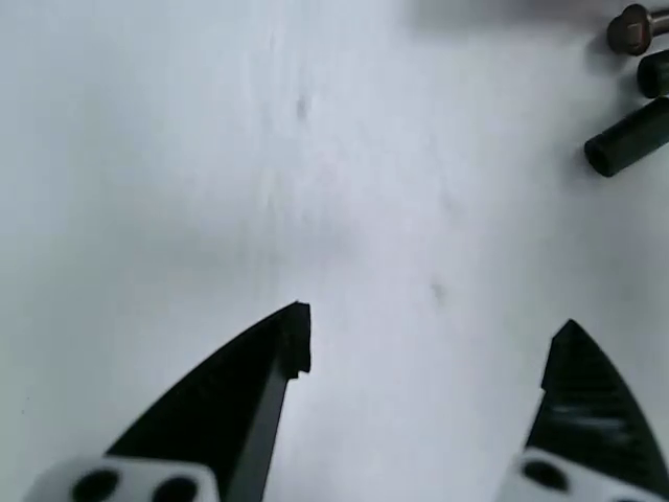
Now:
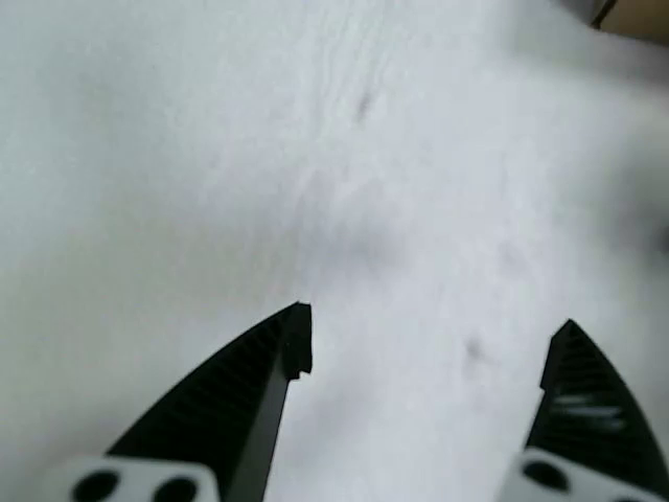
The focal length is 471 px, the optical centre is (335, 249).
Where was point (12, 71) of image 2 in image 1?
[7, 151]
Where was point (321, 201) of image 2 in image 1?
[286, 198]
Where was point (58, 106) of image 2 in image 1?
[53, 171]
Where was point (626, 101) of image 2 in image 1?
[526, 48]
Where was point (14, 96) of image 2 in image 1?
[15, 172]
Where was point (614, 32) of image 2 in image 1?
out of view
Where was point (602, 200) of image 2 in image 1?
[521, 140]
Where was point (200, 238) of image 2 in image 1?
[195, 253]
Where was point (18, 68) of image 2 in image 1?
[12, 147]
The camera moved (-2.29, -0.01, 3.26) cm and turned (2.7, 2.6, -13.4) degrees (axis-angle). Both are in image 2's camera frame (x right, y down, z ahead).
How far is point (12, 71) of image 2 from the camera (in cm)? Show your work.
Same point in image 1: (7, 151)
Lens distortion: small
Without the rotation = (7, 151) rotated by (-2.7, -2.6, 13.4) degrees = (9, 94)
Disparity in y = 94 - 71 = 23 px
Pixels from centre = 94 - 249 = -155 px
Depth = (focal length × move down - pixels from centre × move ahead) / disparity = (471 × (-0.01) - (-155) × 3.26) / 23 = (-4.71 - (-505.3)) / 23 = 500.59 / 23 = 21.8 cm
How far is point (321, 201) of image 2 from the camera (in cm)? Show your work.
Same point in image 1: (286, 198)
Lens distortion: small
Without the rotation = (286, 198) rotated by (-2.7, -2.6, 13.4) degrees = (275, 208)
Disparity in x = 275 - 321 = -46 px
Pixels from centre = 275 - 335 = -60 px
Depth = (focal length × move right - pixels from centre × move ahead) / disparity = (471 × (-2.29) - (-60) × 3.26) / (-46) = (-1078.59 - (-195.6)) / (-46) = -882.99 / (-46) = 19.2 cm
